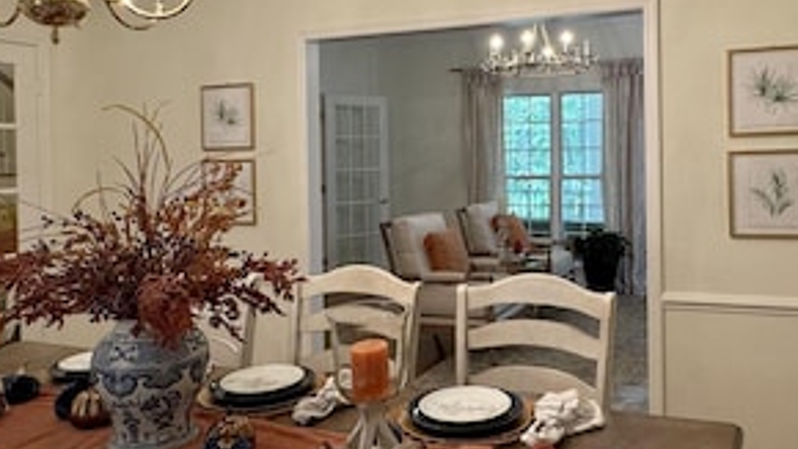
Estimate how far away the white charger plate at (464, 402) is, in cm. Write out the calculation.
Edge pixels: (414, 407), (514, 400)
True size ≈ 23.5 cm
Size in the image = √((514 − 414)² + (407 − 400)²) = 100 px
Focal length ≈ 720 px
Distance from the camera = focal length × true size / size in the image = 720 × 23.5 / 100 = 169.2 cm
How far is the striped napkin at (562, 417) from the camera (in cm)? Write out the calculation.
Edge pixels: (520, 439), (600, 406)
True size ≈ 19.7 cm
Size in the image = √((600 − 520)² + (439 − 406)²) = 87 px
Distance from the camera = focal length × true size / size in the image = 720 × 19.7 / 87 = 163.0 cm
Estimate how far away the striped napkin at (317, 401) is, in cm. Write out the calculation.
Edge pixels: (291, 418), (349, 382)
True size ≈ 16.7 cm
Size in the image = √((349 − 291)² + (418 − 382)²) = 68 px
Distance from the camera = focal length × true size / size in the image = 720 × 16.7 / 68 = 176.8 cm
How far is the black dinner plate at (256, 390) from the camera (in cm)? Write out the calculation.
Edge pixels: (209, 392), (315, 380)
True size ≈ 26.9 cm
Size in the image = √((315 − 209)² + (392 − 380)²) = 107 px
Distance from the camera = focal length × true size / size in the image = 720 × 26.9 / 107 = 181.0 cm
